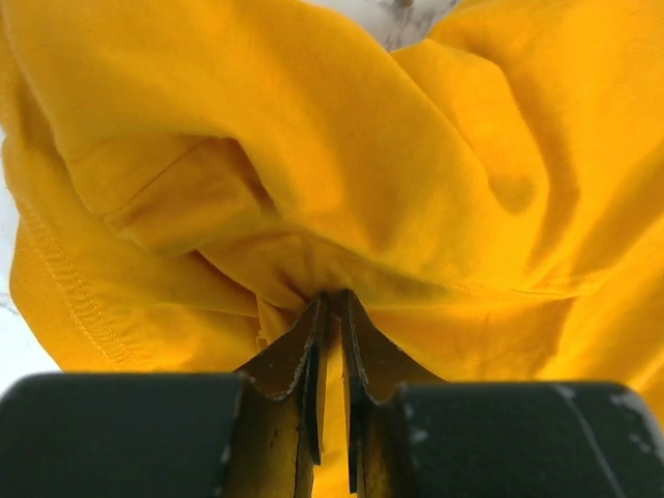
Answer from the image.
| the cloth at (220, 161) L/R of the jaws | left |
